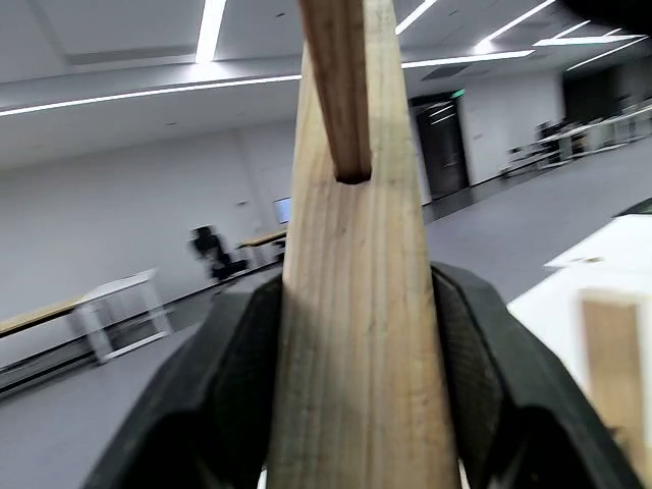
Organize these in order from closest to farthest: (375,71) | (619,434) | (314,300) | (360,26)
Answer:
1. (360,26)
2. (314,300)
3. (375,71)
4. (619,434)

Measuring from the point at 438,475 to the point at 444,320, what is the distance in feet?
0.11

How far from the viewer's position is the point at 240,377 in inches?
2.42

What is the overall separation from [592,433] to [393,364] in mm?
35

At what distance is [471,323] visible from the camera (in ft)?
0.21

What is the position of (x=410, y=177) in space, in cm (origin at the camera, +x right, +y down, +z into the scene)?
(2.1, -2.5, 9.2)

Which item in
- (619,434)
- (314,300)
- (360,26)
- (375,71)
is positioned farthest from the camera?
(619,434)

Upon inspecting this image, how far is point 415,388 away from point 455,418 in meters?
0.01

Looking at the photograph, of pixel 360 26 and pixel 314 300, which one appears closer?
pixel 360 26

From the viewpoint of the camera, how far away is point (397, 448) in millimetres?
65

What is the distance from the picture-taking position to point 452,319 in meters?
0.07

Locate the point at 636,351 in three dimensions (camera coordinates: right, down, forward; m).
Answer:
(0.182, 0.056, 0.187)

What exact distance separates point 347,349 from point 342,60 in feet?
0.20

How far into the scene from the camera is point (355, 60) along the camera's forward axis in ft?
0.21

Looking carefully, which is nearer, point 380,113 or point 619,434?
point 380,113

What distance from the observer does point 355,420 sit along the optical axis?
6.7cm

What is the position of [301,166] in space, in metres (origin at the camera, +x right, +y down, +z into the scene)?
(-0.012, -0.030, 0.097)

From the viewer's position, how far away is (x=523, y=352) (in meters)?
0.06

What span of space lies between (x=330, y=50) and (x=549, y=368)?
0.07 m

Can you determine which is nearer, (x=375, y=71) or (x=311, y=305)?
(x=311, y=305)

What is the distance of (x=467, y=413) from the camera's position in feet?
0.21

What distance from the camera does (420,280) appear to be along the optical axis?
0.08 m

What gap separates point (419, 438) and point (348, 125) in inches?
2.86
